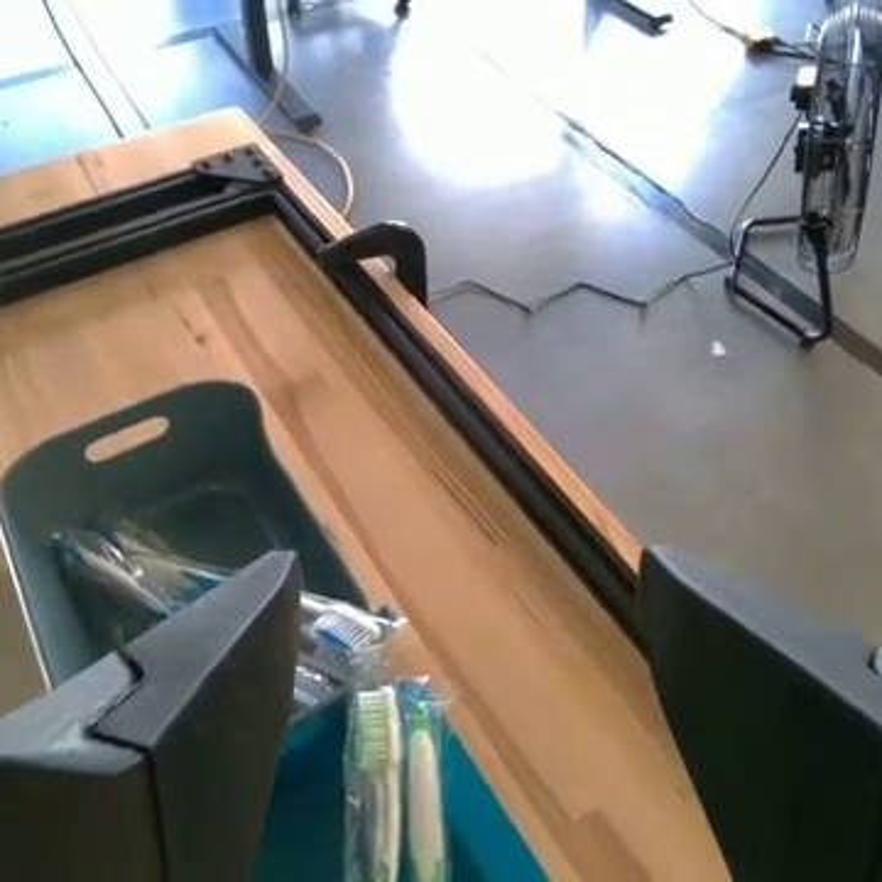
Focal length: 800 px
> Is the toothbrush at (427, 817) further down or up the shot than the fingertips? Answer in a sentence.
The toothbrush at (427, 817) is further down in the shot.
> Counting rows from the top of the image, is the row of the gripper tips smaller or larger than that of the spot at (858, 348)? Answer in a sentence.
The row number is larger for the gripper tips.
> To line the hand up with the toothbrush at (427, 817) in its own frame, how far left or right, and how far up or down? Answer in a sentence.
The alignment correction needed for the toothbrush at (427, 817) in the gripper's frame is 3 mm to the left and 196 mm down.
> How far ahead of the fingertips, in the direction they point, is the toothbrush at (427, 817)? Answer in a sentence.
In the gripper's forward direction, the gap from the tips to the toothbrush at (427, 817) measures 146 mm.
